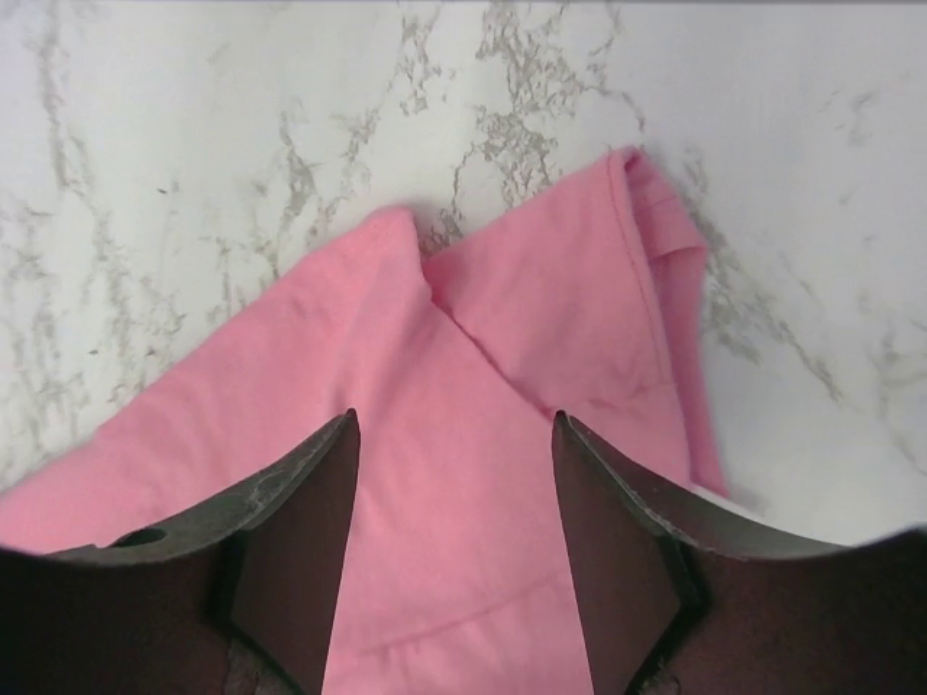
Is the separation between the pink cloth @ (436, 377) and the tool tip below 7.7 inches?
Yes.
